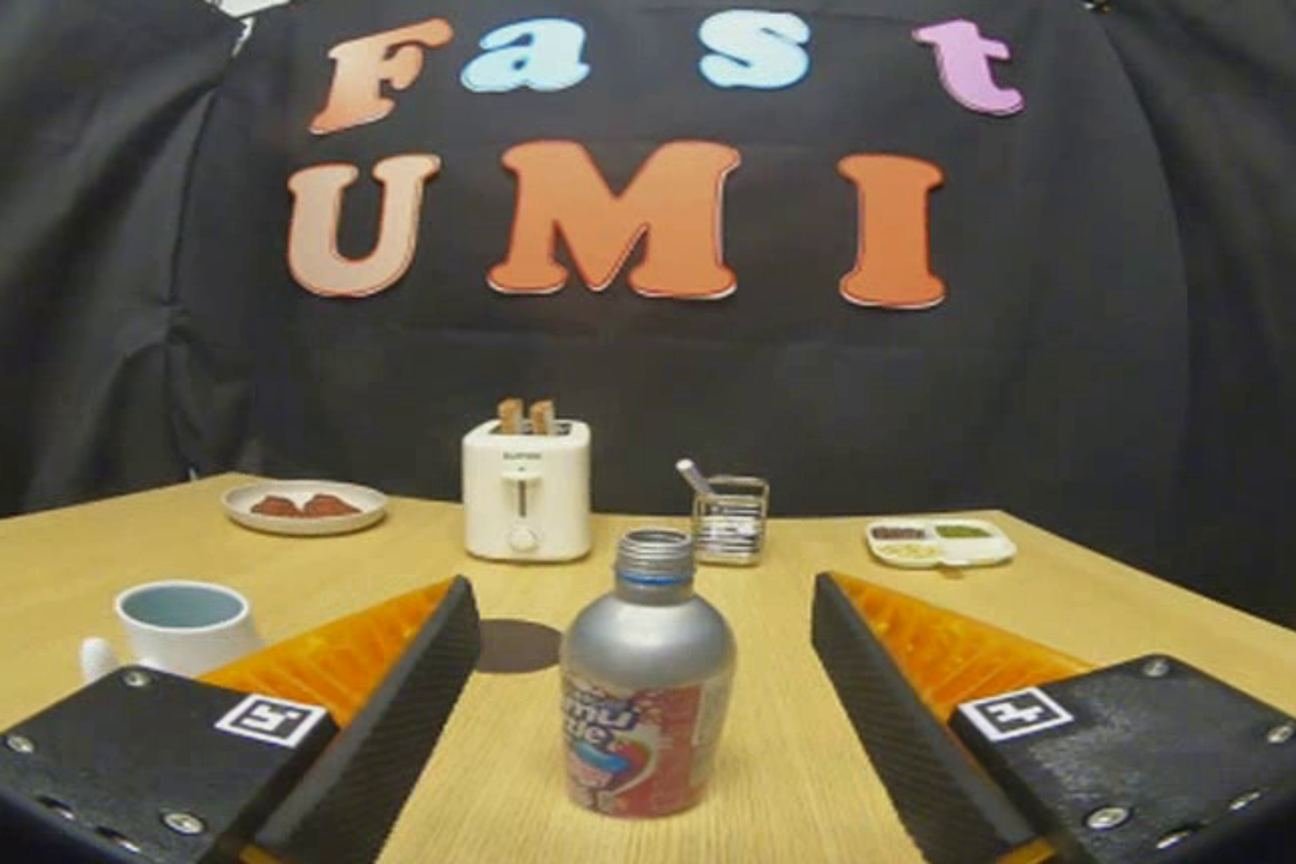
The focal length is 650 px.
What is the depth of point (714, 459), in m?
0.89
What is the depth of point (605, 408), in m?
0.91
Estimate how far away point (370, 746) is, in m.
0.07
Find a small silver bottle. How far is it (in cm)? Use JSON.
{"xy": [645, 682], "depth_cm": 22.4}
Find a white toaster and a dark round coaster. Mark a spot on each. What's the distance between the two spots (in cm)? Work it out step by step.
White toaster: pixel (527, 489), depth ≈ 66.4 cm
Dark round coaster: pixel (517, 645), depth ≈ 44.9 cm
Gap across the image ≈ 9.7 cm
Depth gap = 66.4 − 44.9 = 21.5 cm
Distance = √(gap across the image² + depth gap²) = √(9.7² + 21.5²) = 23.6 cm
